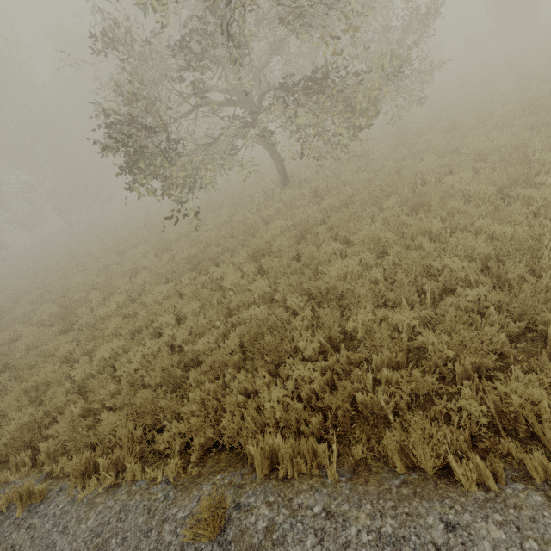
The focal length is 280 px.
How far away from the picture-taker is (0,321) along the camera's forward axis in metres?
11.6

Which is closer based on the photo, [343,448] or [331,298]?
[343,448]

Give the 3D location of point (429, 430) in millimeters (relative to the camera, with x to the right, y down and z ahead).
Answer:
(1658, 1667, 2973)

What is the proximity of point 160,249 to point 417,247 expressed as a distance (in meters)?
10.0

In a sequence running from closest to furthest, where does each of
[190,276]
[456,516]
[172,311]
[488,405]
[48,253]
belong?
[456,516] → [488,405] → [172,311] → [190,276] → [48,253]

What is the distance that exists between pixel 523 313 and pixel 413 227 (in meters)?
2.69

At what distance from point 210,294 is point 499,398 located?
6443 millimetres

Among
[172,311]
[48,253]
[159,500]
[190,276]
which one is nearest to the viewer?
[159,500]

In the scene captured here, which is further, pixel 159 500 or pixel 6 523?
pixel 6 523

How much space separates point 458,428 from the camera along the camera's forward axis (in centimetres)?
309

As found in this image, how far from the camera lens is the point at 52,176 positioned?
93.5 feet

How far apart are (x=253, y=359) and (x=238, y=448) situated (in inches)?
62.9

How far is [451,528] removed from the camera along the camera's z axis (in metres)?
2.24

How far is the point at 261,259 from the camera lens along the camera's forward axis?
8609mm

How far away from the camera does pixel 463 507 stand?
2.33 m

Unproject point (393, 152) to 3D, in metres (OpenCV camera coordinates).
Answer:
(4.48, -4.65, 10.44)

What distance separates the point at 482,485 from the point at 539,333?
241cm

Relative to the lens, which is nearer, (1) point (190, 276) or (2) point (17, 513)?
(2) point (17, 513)

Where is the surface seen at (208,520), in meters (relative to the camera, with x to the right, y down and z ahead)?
(-0.65, 2.39, 2.69)

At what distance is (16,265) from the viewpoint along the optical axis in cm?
2434

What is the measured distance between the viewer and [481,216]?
562 centimetres

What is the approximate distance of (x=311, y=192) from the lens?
33.9ft
